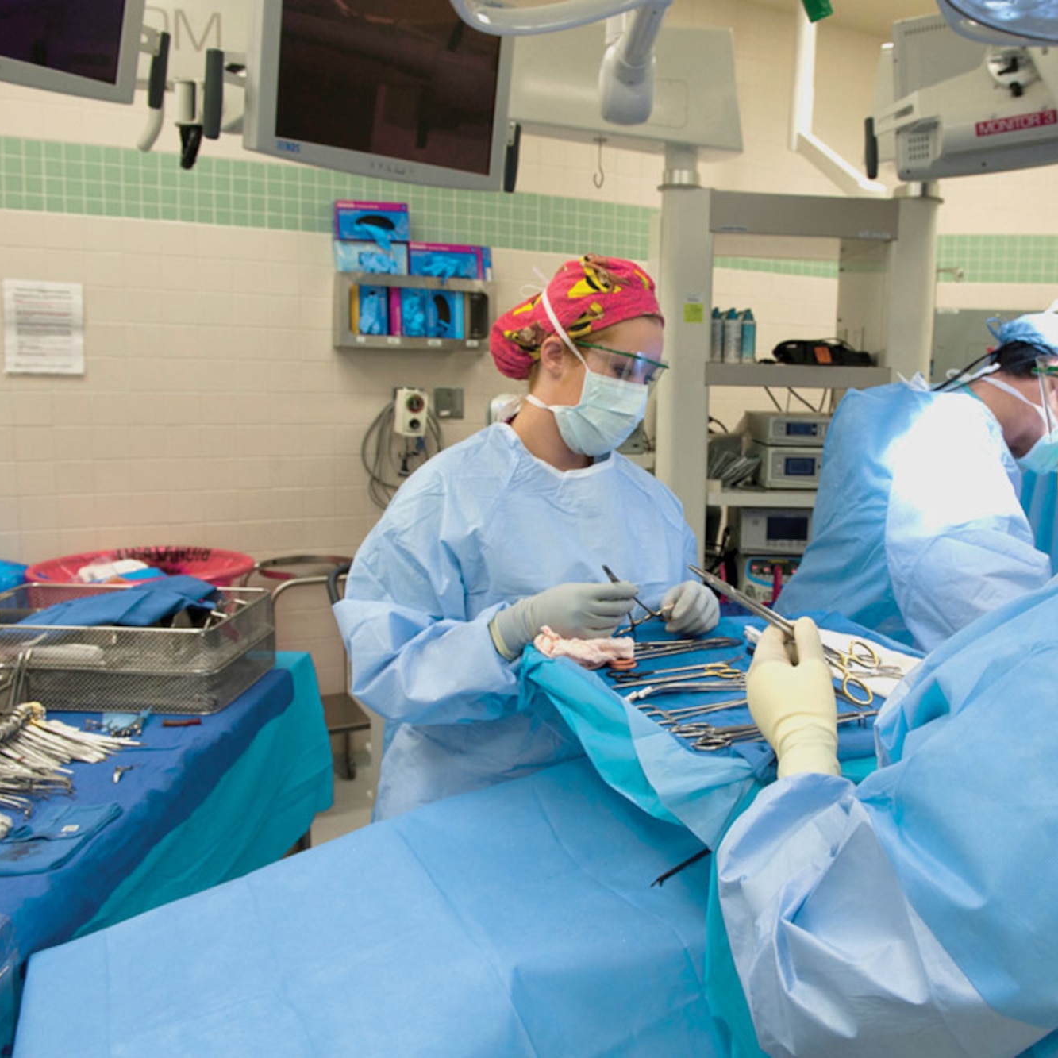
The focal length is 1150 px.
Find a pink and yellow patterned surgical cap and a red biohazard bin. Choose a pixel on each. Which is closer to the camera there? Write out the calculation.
Pink and yellow patterned surgical cap: at (574, 309), depth ≈ 144.8 cm
Red biohazard bin: at (153, 556), depth ≈ 249.4 cm
Compare the depths: 144.8 < 249.4
Closer to the camera: pink and yellow patterned surgical cap
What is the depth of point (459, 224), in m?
2.795
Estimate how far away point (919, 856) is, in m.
0.695
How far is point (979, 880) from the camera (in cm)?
66.9
